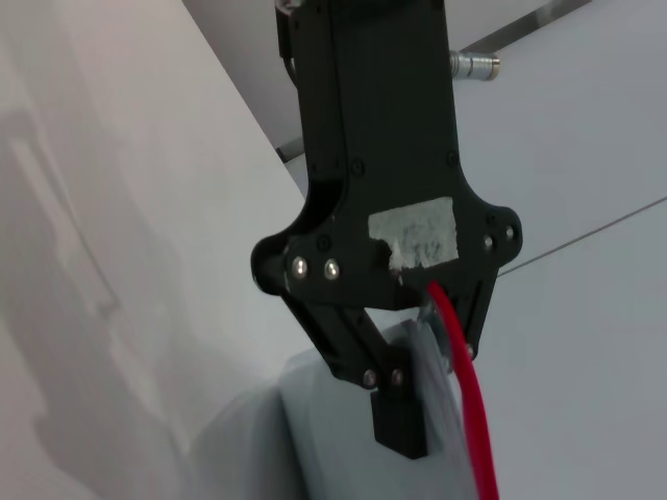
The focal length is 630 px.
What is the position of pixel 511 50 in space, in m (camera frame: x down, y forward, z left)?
(-0.275, 0.870, -0.233)

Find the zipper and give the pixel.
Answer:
[469,407]

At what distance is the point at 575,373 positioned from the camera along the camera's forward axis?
1.832ft

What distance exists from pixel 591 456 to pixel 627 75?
48.5 cm

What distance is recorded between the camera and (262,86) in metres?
0.806

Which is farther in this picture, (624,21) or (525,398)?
(624,21)

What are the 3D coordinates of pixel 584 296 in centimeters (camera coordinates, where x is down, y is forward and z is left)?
(4.2, 60.1, -23.0)

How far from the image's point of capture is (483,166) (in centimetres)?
76.2

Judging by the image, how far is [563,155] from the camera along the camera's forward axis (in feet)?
2.405

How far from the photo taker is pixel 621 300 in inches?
23.10

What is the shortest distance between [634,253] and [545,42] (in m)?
0.374

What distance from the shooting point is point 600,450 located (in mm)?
514

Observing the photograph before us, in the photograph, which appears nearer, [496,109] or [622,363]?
[622,363]

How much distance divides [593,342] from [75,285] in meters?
0.474

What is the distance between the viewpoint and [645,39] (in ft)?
2.630

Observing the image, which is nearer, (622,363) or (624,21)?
(622,363)

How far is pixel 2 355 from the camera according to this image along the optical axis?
18.7 cm

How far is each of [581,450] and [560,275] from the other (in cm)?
17.5

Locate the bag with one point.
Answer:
(324, 439)
